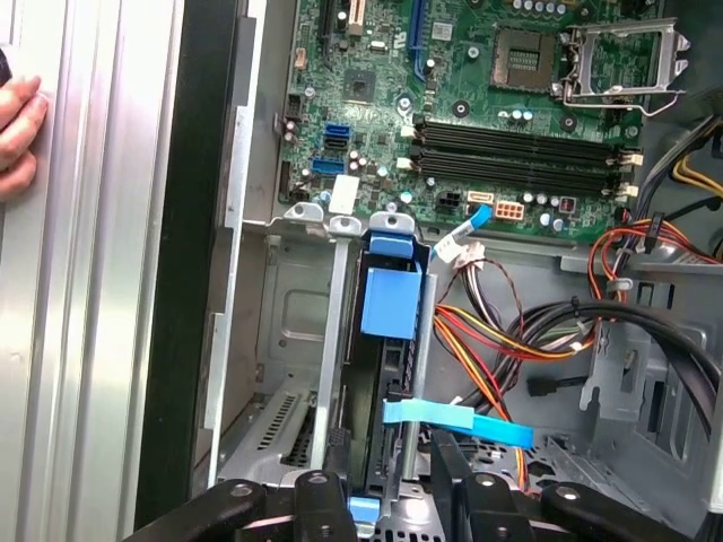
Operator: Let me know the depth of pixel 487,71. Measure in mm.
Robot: 309 mm
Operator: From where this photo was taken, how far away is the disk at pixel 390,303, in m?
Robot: 0.18 m
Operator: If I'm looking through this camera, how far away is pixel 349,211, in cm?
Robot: 25 cm
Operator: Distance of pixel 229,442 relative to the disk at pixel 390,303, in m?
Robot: 0.15 m
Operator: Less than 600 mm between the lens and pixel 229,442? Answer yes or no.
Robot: yes
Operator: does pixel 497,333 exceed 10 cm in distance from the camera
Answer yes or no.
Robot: yes
